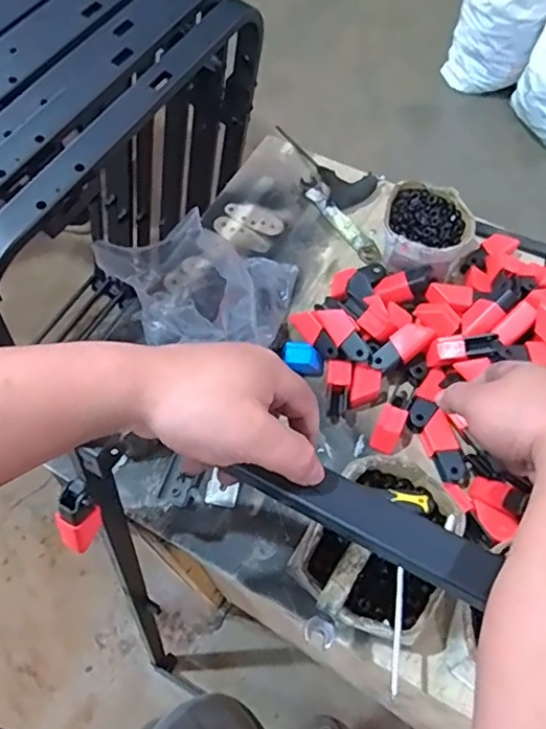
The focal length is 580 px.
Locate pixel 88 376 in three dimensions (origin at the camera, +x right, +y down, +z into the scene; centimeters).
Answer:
(-9.5, 0.6, 29.9)

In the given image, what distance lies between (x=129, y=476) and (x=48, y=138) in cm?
37.0

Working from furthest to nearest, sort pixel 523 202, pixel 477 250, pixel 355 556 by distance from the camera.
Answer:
pixel 523 202, pixel 477 250, pixel 355 556

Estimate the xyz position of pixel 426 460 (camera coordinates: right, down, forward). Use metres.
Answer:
(0.180, 0.113, 0.687)

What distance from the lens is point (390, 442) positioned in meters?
0.682

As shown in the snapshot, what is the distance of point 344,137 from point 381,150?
0.146m

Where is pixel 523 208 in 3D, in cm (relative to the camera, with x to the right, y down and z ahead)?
(89.7, -55.8, 209.2)

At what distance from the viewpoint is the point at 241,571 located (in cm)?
62.9

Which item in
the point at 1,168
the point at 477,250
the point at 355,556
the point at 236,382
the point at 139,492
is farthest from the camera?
the point at 477,250

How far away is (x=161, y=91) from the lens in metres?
0.568

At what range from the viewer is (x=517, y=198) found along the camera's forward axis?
2.109 metres

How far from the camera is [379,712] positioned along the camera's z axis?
1235 millimetres

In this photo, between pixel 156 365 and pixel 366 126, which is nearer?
pixel 156 365

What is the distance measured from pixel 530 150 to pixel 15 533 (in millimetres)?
2149

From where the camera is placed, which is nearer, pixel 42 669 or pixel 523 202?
pixel 42 669

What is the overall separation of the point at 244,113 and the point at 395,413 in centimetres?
46.1

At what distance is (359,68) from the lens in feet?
7.281

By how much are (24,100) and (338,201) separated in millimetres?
474

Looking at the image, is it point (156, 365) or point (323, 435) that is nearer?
point (156, 365)

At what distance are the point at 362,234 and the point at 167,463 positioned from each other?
0.422 meters

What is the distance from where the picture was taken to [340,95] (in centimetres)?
221.3

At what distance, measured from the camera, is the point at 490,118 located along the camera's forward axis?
223.0 centimetres

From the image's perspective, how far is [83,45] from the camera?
0.594 metres
